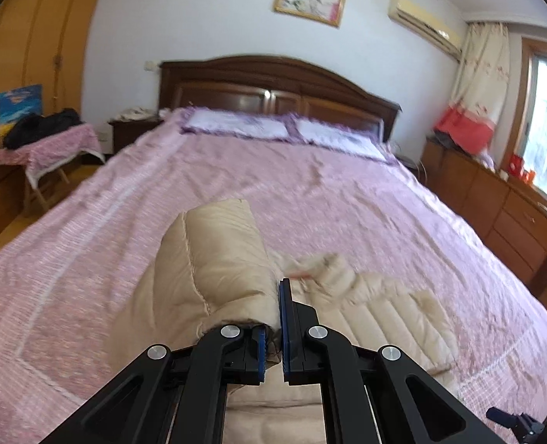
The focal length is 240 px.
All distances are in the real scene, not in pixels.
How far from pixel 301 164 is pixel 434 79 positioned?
6.635 feet

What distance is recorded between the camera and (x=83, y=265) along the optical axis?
1.047ft

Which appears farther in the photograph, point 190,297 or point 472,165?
point 472,165

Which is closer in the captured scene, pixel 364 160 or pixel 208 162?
pixel 208 162

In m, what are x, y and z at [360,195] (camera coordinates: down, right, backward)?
(-0.099, 0.320, -0.828)

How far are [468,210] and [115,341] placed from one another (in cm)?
222.5

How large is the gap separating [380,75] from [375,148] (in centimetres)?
77.3

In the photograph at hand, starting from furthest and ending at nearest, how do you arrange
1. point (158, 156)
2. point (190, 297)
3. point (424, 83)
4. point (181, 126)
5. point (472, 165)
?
point (424, 83) → point (472, 165) → point (181, 126) → point (158, 156) → point (190, 297)

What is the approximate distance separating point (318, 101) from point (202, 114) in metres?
0.925

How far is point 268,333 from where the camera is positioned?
8.7 cm

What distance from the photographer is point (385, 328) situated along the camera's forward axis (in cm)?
28.4

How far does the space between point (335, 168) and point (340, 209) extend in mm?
423

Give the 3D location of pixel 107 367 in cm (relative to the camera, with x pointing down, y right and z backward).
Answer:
(17.6, -20.5, -19.3)

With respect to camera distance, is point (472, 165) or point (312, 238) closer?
point (312, 238)

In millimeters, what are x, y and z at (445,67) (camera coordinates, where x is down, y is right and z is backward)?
(-1628, 1774, -1549)

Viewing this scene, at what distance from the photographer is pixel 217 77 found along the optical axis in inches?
62.37

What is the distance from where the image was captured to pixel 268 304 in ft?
0.308

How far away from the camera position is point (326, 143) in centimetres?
144.5

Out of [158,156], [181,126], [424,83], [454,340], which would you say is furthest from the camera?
[424,83]

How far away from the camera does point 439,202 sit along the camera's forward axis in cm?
102.7

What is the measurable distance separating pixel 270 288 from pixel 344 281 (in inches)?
11.98

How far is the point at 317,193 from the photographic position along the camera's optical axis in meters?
0.762

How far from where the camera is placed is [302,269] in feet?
1.324
